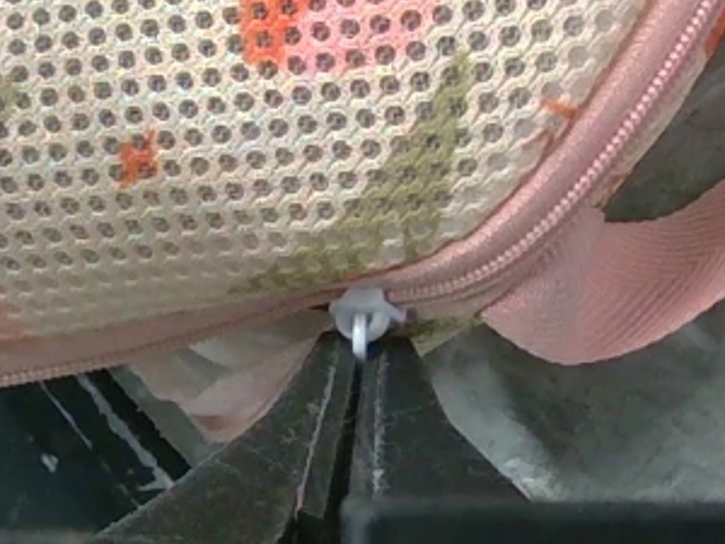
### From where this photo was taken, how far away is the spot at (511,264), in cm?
13.2 cm

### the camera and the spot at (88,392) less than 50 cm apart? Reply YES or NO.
YES

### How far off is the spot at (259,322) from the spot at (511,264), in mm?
38 mm

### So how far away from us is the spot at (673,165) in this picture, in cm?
16.1 cm

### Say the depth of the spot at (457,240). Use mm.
130 mm

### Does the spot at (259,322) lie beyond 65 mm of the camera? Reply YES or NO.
YES

